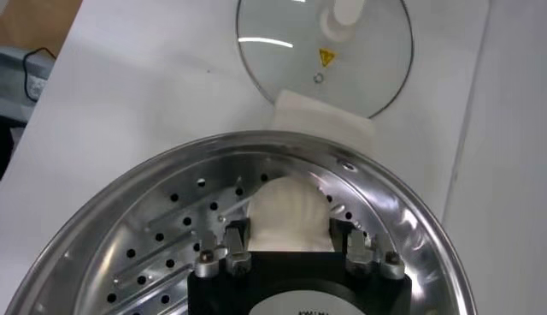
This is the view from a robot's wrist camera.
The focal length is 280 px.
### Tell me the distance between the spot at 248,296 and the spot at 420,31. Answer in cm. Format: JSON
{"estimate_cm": 50.0}

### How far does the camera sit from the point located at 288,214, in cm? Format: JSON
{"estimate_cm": 23.6}

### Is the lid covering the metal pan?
No, the lid is lying on the white surface beside the pan.

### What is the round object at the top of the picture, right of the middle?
A clear glass lid

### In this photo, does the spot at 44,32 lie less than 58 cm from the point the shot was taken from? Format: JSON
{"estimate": false}

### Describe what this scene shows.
A black gripper with pale, off-white parts is positioned over a shiny metal pan with holes in its base. A round see-through lid with a small yellow warning sticker lies beyond it on a white surface. Part of a grey object with a dark cable shows in the upper left.

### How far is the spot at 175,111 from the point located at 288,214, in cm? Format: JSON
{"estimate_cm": 23.9}

